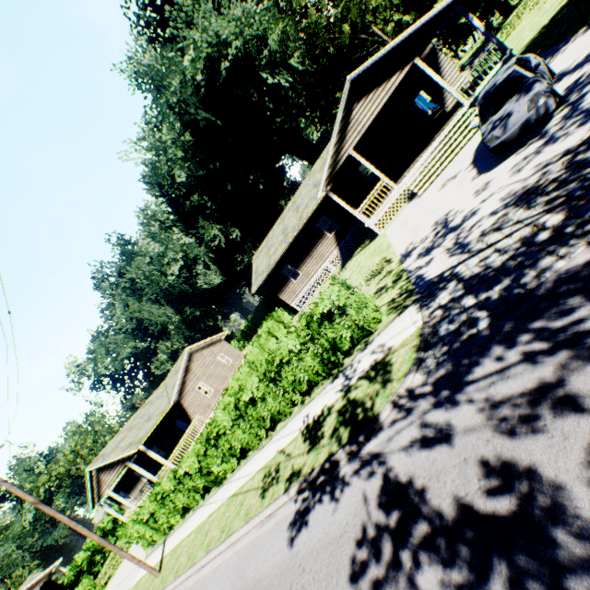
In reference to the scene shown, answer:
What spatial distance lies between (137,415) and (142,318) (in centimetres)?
4048

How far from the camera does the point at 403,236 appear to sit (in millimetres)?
13883

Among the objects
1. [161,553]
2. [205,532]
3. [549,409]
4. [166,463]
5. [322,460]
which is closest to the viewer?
[549,409]

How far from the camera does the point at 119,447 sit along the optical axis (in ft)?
74.9

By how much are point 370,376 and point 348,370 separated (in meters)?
1.51

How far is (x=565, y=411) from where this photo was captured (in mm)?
3521

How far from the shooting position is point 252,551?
7750mm

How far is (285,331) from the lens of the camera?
24.4 m

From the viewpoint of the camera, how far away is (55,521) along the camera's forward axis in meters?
75.2

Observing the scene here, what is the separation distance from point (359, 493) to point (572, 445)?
3.70 m

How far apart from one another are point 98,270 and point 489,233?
7309 cm

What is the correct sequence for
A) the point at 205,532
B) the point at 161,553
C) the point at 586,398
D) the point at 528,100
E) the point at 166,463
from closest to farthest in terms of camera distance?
1. the point at 586,398
2. the point at 528,100
3. the point at 205,532
4. the point at 161,553
5. the point at 166,463

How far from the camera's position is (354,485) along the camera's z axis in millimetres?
5957

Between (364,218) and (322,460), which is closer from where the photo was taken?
(322,460)

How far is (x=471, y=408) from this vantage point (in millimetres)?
4672

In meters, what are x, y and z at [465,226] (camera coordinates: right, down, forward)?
(5.18, -2.09, 8.98)

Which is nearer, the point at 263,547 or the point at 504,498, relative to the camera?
the point at 504,498

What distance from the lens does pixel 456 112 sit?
16.4 metres

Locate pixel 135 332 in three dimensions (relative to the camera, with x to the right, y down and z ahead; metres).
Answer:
(-41.41, 9.67, 76.38)

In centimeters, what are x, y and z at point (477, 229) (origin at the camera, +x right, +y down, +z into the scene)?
(507, -183, 818)

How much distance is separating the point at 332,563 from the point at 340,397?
3.96 meters

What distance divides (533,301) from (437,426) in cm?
264

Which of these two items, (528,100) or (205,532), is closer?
(528,100)
